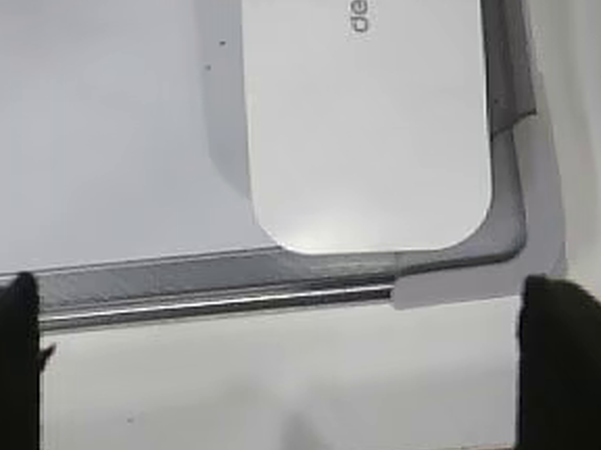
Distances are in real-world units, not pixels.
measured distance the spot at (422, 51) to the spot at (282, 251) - 7.0 centimetres
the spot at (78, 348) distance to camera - 30.3 centimetres
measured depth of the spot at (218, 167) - 29.0 centimetres
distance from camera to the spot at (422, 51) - 25.4 centimetres
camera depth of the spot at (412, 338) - 29.9 centimetres
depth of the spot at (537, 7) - 29.3 centimetres
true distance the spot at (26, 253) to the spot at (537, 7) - 16.3 centimetres
